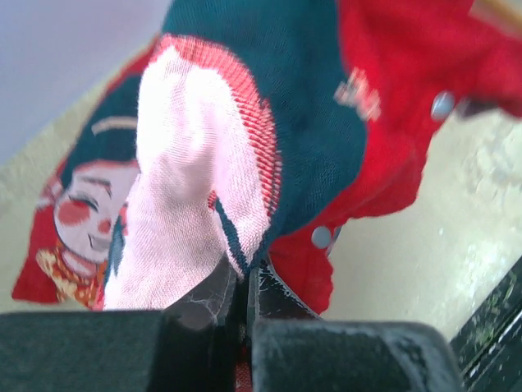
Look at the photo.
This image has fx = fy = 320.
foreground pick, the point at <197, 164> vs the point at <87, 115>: point at <197, 164>
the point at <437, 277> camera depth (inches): 17.1
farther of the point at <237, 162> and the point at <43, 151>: point at <43, 151>
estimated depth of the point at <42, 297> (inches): 18.9
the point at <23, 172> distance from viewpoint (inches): 21.9
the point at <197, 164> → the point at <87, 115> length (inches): 21.7
